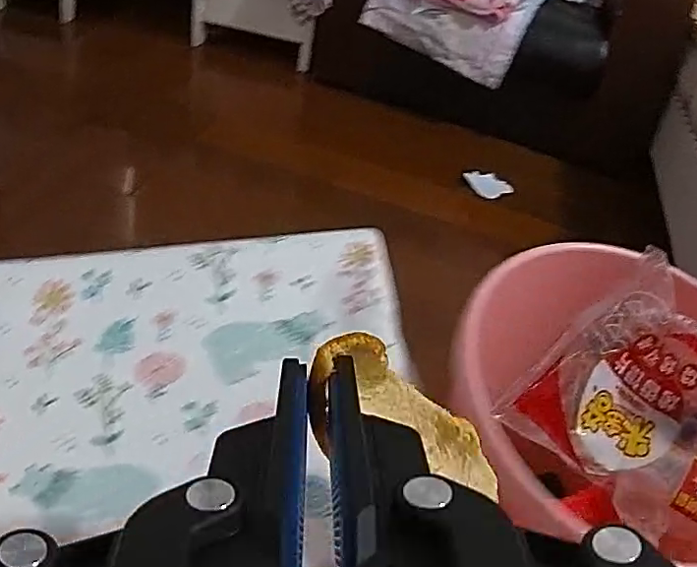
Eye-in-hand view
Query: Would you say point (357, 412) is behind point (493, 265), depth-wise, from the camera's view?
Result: No.
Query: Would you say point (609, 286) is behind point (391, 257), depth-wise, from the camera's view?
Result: No.
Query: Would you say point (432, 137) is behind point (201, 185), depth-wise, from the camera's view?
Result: Yes.
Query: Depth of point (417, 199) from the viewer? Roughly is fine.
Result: Seen from the camera, point (417, 199) lies at a depth of 128 cm.
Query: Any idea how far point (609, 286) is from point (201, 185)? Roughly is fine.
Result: Point (201, 185) lies at a distance from point (609, 286) of about 99 cm.
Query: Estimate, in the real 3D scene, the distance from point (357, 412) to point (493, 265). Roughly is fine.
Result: Taking depth into account, point (357, 412) and point (493, 265) are 109 cm apart.
